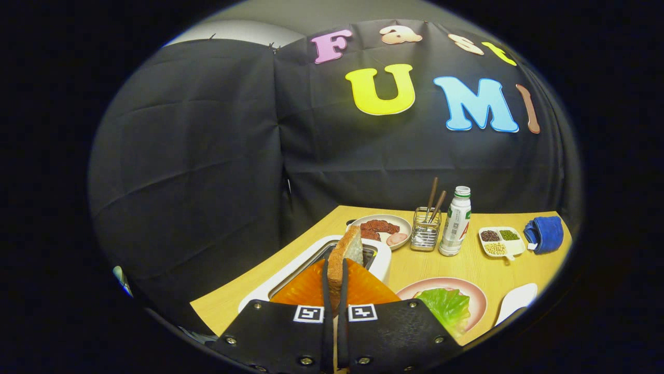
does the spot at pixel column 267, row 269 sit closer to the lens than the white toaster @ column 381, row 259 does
no
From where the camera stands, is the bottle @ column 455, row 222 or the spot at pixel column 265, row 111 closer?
bottle @ column 455, row 222
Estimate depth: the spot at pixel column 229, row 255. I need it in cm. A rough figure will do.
67
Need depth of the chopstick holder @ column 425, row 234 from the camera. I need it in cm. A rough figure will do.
40
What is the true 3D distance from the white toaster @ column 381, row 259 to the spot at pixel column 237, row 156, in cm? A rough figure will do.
79
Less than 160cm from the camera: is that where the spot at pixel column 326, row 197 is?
yes
